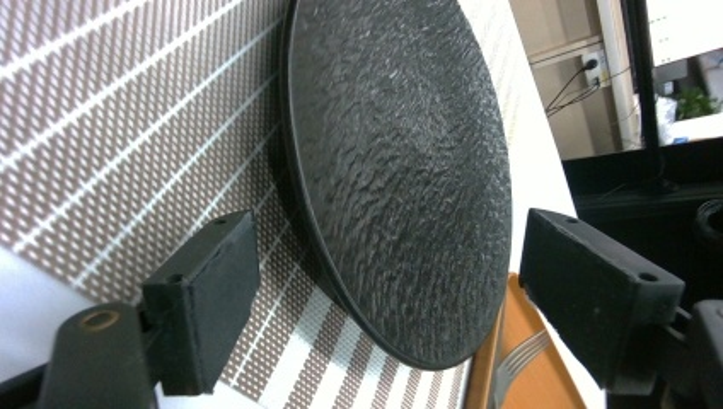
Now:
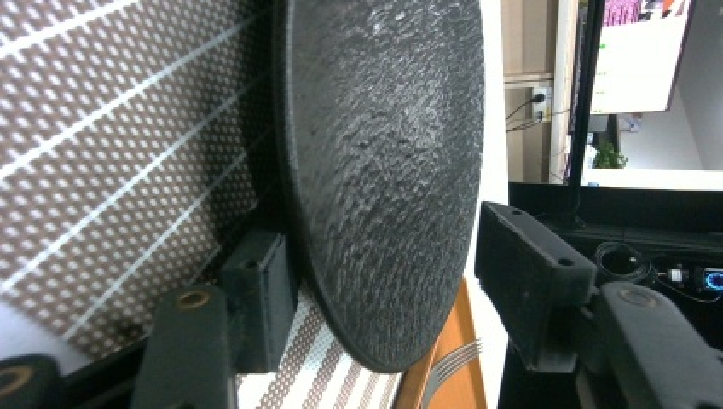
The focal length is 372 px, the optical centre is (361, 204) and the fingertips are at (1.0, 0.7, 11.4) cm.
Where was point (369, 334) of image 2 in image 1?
[411, 340]
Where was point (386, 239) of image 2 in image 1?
[419, 258]
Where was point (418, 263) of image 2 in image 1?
[457, 271]
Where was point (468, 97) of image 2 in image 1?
[481, 111]
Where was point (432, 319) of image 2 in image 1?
[480, 319]
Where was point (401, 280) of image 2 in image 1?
[441, 289]
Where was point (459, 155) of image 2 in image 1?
[484, 164]
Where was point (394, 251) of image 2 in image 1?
[430, 266]
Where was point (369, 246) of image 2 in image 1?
[401, 267]
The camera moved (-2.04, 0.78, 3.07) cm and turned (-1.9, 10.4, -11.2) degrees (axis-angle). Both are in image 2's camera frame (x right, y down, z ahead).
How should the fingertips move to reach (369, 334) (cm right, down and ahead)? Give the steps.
Same point in image 1: (411, 340)
Lens distortion: small
Without the rotation = (411, 340) rotated by (1.9, -10.4, 11.2) degrees = (318, 326)
Disparity in x = 318 − 369 = -51 px
Pixels from centre = 318 − 361 = -43 px
Depth = (focal length × move right − pixels from centre × move ahead) ÷ disparity = (372 × (-2.04) − (-43) × 3.07) ÷ (-51) = (-758.88 − (-132.01)) ÷ (-51) = -626.87 ÷ (-51) = 12.3 cm
Right of the camera = (x − centre x) × depth ÷ focal length = (369 − 361) × 12.3 ÷ 372 = 0.3 cm
Down from the camera = (y − centre y) × depth ÷ focal length = (334 − 204) × 12.3 ÷ 372 = 4.3 cm
Offset = (right, down, depth) − fingertips = (0.3, 4.3, 12.3) − (1.0, 0.7, 11.4) = (-0.7, 3.6, 0.9) cm
If I closed now, would that point be between the fingertips? no
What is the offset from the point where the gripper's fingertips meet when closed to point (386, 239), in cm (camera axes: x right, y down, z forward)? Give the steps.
Same point in image 1: (419, 258)
Lens distortion: small
Without the rotation = (419, 258) rotated by (1.9, -10.4, 11.2) degrees = (341, 249)
Disparity in x = 341 − 386 = -45 px
Pixels from centre = 341 − 361 = -20 px
Depth = (focal length × move right − pixels from centre × move ahead) ÷ disparity = (372 × (-2.04) − (-20) × 3.07) ÷ (-45) = (-758.88 − (-61.4)) ÷ (-45) = -697.48 ÷ (-45) = 15.5 cm
Right of the camera = (x − centre x) × depth ÷ focal length = (386 − 361) × 15.5 ÷ 372 = 1.0 cm
Down from the camera = (y − centre y) × depth ÷ focal length = (239 − 204) × 15.5 ÷ 372 = 1.5 cm
Offset = (right, down, depth) − fingertips = (1.0, 1.5, 15.5) − (1.0, 0.7, 11.4) = (0.0, 0.8, 4.1) cm
If I closed now, would that point be between the fingertips? no
